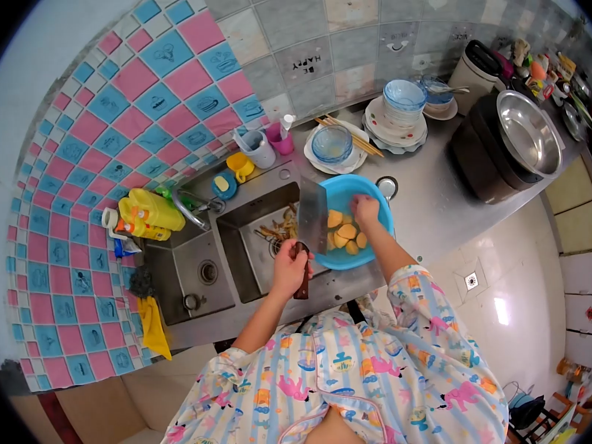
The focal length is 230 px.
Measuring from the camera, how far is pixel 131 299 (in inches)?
27.84

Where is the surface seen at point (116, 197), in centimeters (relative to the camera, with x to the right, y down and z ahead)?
(-63.5, -8.6, 61.4)

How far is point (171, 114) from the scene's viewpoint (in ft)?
1.577

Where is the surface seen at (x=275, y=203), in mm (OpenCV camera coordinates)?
(-83, -78, 940)

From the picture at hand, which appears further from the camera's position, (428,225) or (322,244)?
(428,225)

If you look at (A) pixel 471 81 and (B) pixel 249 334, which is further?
(A) pixel 471 81

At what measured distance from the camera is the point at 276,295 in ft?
1.357

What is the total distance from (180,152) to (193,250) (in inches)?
20.08

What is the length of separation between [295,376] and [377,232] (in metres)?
0.345

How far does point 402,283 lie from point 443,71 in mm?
892

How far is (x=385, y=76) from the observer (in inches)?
24.29

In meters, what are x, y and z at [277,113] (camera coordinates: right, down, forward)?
(-0.063, -0.342, 0.661)

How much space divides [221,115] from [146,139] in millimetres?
236

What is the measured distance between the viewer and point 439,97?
0.580 metres

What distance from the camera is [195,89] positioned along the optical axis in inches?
17.80

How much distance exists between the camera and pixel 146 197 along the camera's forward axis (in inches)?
24.47

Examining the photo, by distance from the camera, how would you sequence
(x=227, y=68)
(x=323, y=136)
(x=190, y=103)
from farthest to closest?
(x=323, y=136)
(x=190, y=103)
(x=227, y=68)

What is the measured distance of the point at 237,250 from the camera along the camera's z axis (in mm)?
834

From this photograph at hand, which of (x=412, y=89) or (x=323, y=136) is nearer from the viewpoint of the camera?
(x=412, y=89)

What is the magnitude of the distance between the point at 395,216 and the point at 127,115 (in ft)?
2.667

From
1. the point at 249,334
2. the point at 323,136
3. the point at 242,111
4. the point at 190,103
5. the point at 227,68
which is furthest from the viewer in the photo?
the point at 323,136

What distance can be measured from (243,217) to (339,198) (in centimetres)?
46.5

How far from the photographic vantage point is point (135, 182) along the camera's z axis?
696mm
